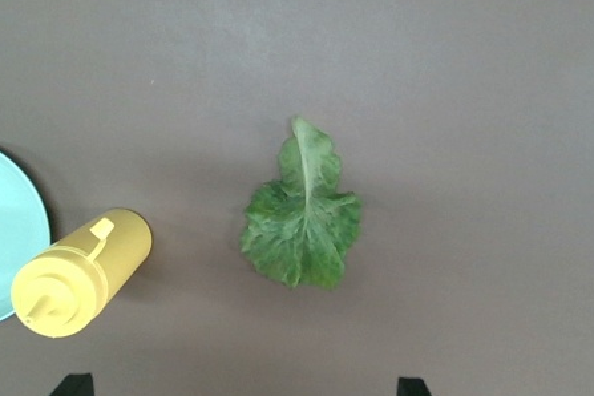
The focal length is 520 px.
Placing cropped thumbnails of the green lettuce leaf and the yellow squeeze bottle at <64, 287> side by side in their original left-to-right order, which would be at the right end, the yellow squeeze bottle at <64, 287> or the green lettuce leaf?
the green lettuce leaf

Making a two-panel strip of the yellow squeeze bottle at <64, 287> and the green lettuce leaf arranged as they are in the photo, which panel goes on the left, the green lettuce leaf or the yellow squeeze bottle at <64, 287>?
the yellow squeeze bottle

